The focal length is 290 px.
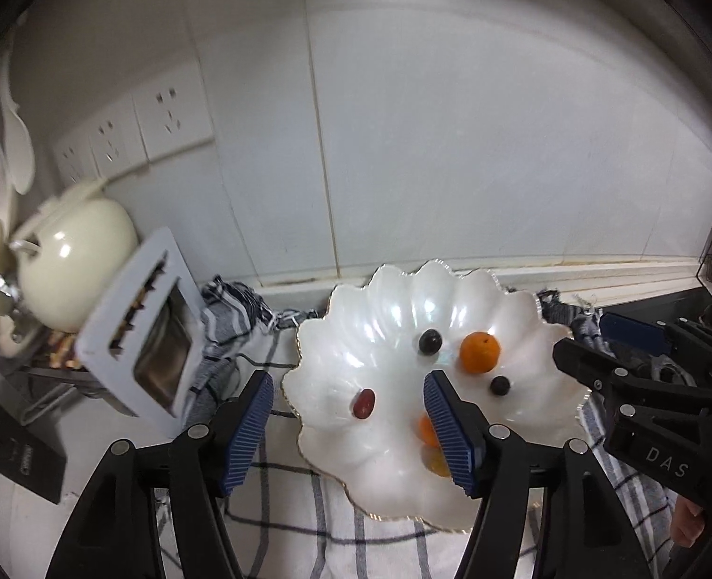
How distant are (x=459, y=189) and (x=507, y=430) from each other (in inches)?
11.04

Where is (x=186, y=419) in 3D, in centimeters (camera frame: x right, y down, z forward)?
(-17.5, 13.3, 23.9)

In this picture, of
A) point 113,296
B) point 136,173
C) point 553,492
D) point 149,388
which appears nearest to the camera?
point 553,492

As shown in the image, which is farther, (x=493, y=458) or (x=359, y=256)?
(x=359, y=256)

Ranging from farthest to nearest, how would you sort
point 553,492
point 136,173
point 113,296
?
1. point 136,173
2. point 113,296
3. point 553,492

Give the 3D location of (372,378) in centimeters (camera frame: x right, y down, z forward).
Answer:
(1.8, 9.2, 29.1)

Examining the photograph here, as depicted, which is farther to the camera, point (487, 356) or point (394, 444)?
point (487, 356)

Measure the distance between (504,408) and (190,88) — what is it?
1.477 ft

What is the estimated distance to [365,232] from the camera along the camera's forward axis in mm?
330

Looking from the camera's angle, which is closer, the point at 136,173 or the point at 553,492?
the point at 553,492

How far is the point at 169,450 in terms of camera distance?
61 millimetres

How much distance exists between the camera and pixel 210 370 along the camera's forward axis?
0.287 meters

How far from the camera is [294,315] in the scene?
343mm

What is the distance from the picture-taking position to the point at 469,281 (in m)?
0.330

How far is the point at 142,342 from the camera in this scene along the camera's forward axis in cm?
21.0

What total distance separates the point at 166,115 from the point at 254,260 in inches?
8.20

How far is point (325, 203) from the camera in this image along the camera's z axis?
0.302 m

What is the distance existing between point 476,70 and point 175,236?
0.389 m

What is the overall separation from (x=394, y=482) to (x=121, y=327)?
27.6cm

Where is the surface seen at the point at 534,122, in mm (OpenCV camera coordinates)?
(199, -187, 237)

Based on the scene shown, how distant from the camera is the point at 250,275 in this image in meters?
0.358

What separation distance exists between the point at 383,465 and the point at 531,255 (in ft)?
1.095

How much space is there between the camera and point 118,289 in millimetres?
186
